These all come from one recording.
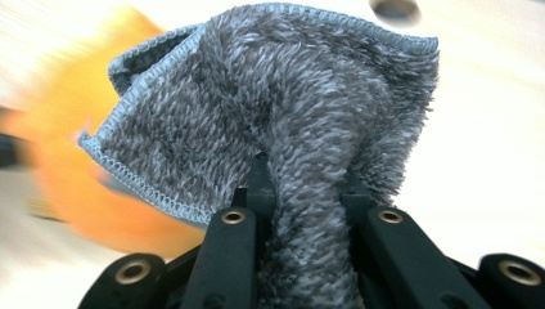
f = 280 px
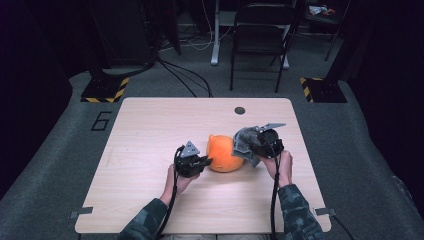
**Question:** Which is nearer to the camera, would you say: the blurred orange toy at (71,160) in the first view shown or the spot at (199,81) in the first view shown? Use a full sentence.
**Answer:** The spot at (199,81) in the first view shown is nearer.

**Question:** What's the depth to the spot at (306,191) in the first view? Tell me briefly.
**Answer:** Close to 7.6 cm.

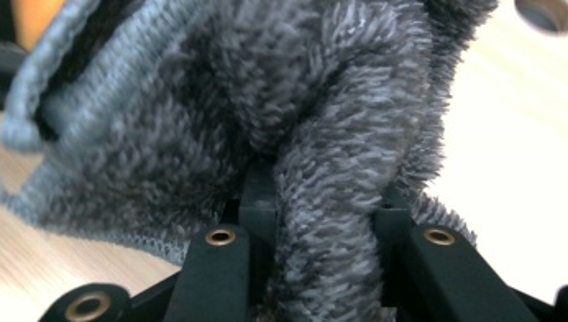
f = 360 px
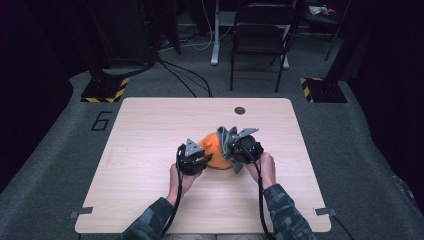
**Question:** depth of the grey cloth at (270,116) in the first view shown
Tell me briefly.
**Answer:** It's roughly 8.9 cm from the lens.

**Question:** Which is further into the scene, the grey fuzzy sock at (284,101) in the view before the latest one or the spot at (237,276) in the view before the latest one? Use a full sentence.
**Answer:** The grey fuzzy sock at (284,101) in the view before the latest one is more distant.

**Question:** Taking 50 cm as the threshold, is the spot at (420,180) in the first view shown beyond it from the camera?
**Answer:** No.

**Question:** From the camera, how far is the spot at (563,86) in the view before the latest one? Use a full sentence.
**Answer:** The camera is 24.9 cm from the spot at (563,86) in the view before the latest one.

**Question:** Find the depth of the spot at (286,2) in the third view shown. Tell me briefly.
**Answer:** Estimated at 7.2 cm.

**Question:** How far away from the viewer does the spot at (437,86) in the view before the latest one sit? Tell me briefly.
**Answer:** I'd estimate 9.4 cm.

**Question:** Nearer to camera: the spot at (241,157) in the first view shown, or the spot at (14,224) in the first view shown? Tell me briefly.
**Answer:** That's the spot at (241,157) in the first view shown.

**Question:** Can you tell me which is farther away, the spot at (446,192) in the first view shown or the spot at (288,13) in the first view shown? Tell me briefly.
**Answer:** the spot at (446,192) in the first view shown

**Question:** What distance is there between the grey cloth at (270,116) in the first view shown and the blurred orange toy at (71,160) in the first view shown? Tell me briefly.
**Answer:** Around 21.0 cm.

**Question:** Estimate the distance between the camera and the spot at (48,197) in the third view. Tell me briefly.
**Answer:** I'd estimate 9.0 cm.

